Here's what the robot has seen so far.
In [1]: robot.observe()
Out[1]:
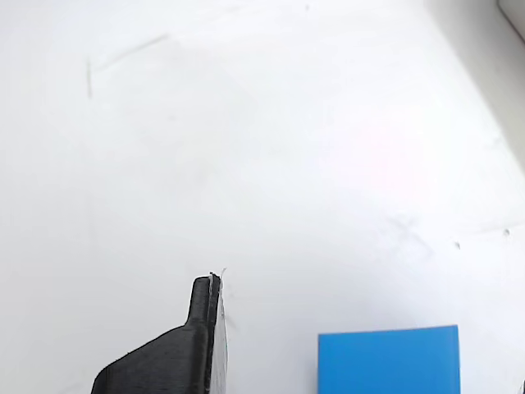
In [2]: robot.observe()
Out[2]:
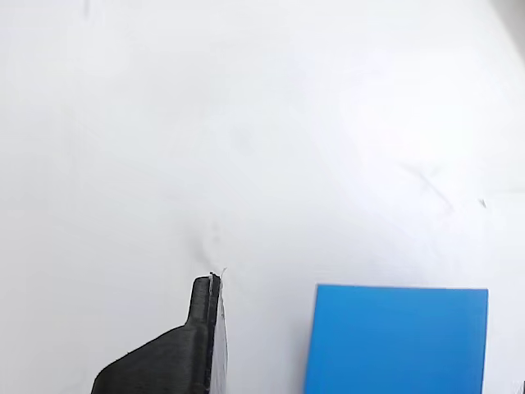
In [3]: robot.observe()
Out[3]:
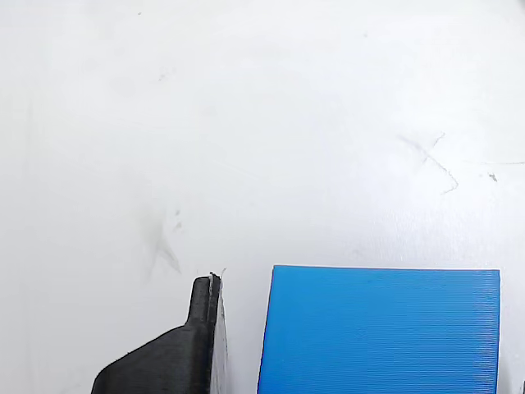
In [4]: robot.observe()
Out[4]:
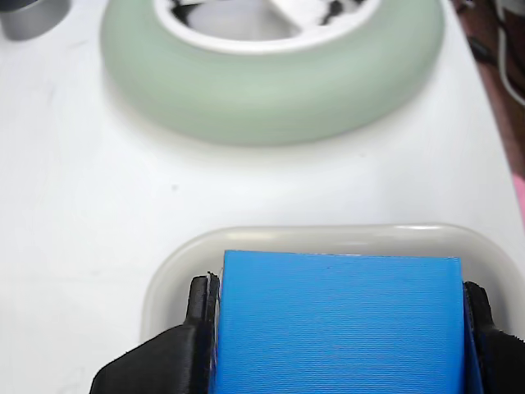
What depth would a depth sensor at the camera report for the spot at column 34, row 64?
about 531 millimetres
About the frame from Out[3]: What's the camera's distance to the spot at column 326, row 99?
about 209 millimetres
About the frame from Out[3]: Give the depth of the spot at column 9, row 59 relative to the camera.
about 257 millimetres
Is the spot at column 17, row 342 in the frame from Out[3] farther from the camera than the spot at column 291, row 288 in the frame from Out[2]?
no
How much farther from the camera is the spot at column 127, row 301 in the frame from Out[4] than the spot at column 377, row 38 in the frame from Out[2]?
121 millimetres
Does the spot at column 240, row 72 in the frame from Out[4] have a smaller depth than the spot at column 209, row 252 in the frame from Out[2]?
no
